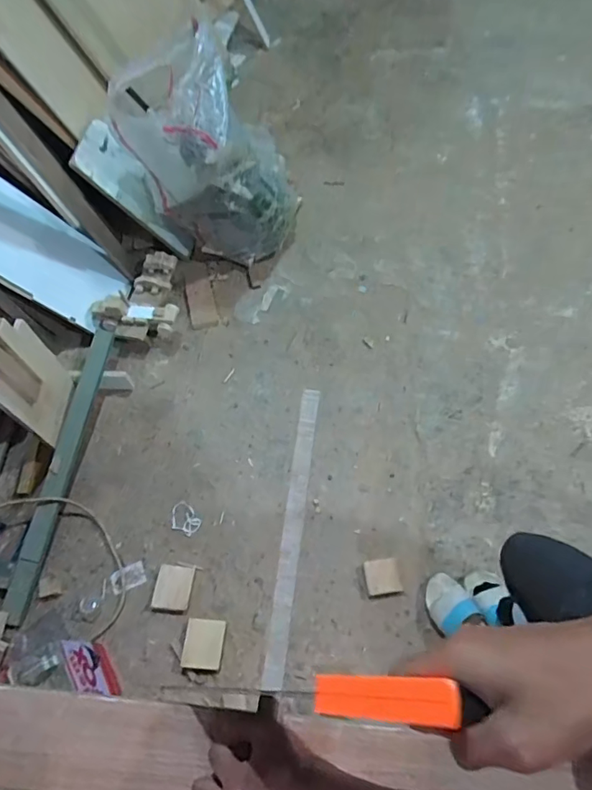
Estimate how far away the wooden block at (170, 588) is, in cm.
127.8
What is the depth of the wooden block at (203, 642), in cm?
120.7
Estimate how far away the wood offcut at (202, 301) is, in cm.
165.9
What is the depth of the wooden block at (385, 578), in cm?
127.2
